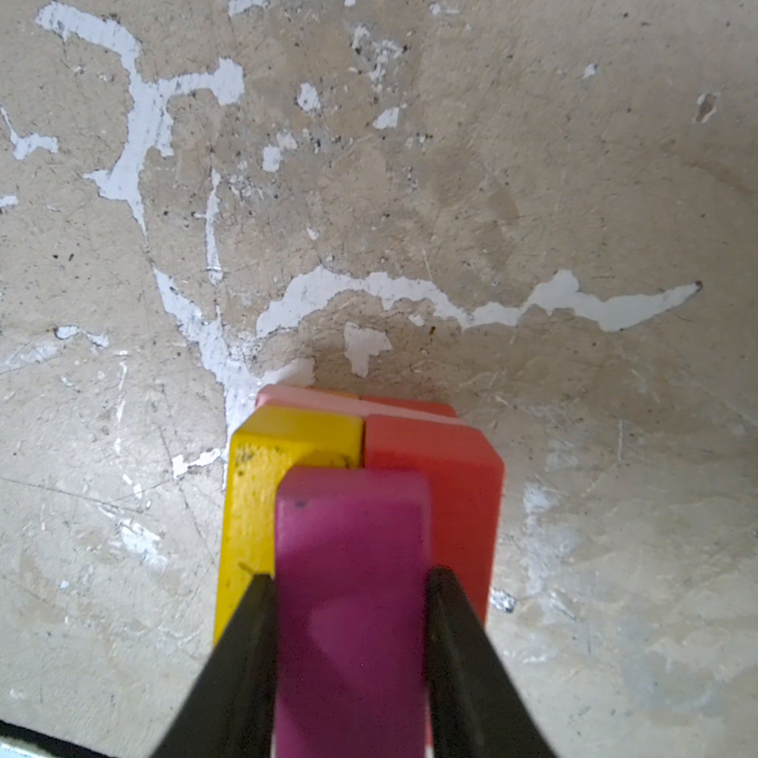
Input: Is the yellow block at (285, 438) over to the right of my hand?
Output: Nope.
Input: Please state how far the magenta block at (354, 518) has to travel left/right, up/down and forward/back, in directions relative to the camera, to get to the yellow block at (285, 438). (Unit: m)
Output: Left by 0.015 m, then up by 0.008 m, then forward by 0.021 m.
